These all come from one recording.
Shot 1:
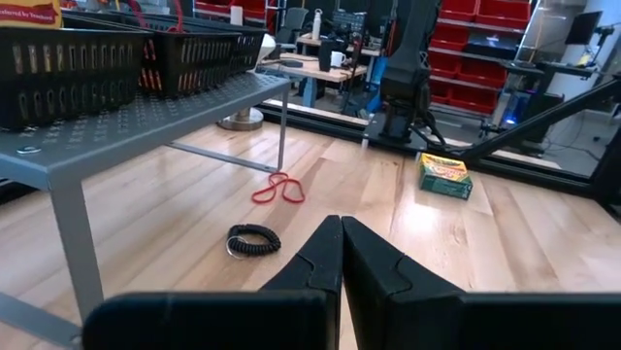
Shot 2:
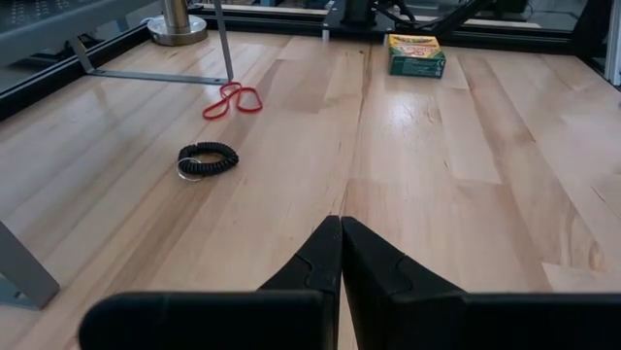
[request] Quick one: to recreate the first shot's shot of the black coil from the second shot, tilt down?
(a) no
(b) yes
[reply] (a) no
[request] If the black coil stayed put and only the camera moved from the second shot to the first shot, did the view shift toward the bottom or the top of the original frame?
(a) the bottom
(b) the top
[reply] (b) the top
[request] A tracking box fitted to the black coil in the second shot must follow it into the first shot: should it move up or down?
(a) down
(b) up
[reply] (a) down
